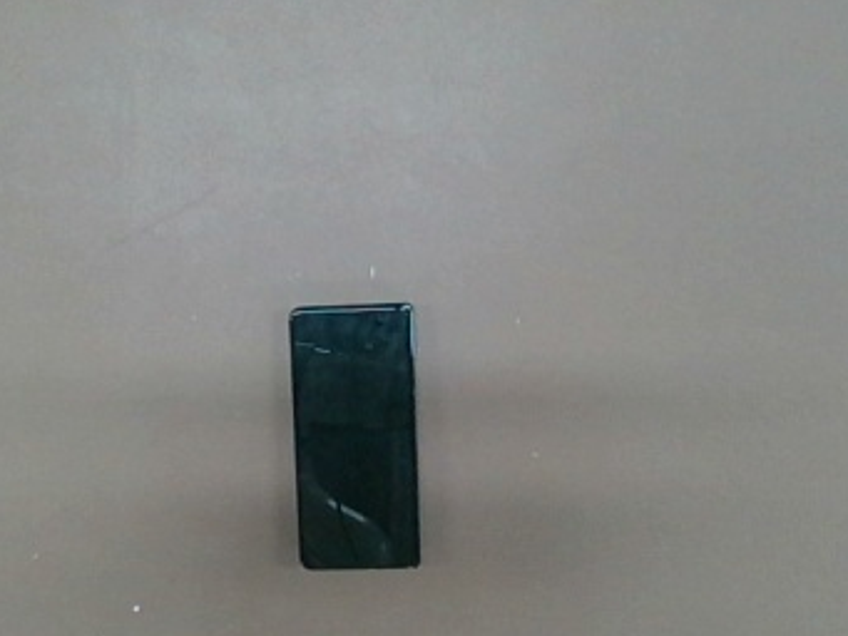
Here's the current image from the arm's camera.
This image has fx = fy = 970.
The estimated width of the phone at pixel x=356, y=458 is seven centimetres.
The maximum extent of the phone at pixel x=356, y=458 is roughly fifteen centimetres.
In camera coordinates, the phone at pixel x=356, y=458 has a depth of fifty-six centimetres.
